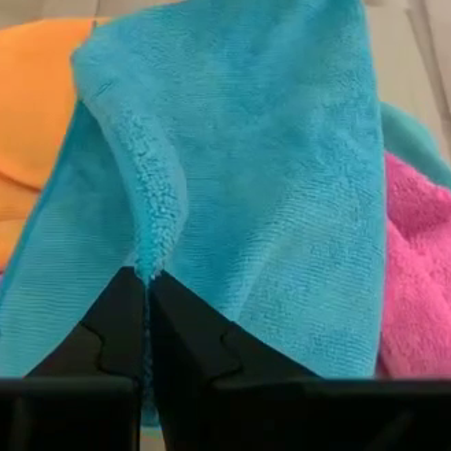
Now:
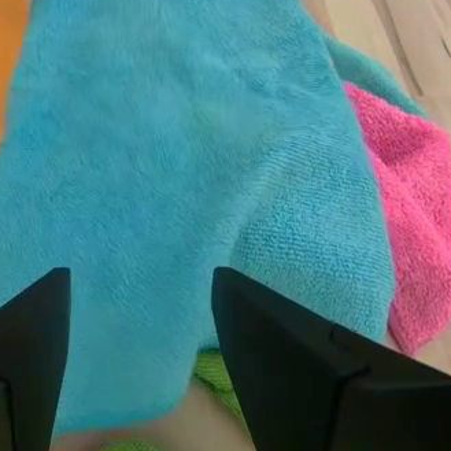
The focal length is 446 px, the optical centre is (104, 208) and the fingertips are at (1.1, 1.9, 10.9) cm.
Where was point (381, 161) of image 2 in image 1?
[400, 232]
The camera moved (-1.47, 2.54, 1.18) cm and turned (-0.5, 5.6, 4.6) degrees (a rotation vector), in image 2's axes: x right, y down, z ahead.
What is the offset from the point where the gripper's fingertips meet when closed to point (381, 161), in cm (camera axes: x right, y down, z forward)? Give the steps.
In image 1: (400, 232)
Lens distortion: small
Corrected for the turn = (400, 232) rotated by (0.5, -5.6, -4.6) degrees = (342, 206)
Disparity in y = 206 − 161 = 45 px
Pixels from centre = 206 − 208 = -2 px
Depth = (focal length × move down − pixels from centre × move ahead) / disparity = (446 × 2.54 − (-2) × 1.18) / 45 = (1132.84 − (-2.36)) / 45 = 1135.2 / 45 = 25.2 cm
Right of the camera ≈ 15.9 cm
Down from the camera ≈ -2.7 cm
Offset = (right, down, depth) − fingertips = (15.9, -2.7, 25.2) − (1.1, 1.9, 10.9) = (14.8, -4.6, 14.3) cm
Would closing now pinch that exact spot? no
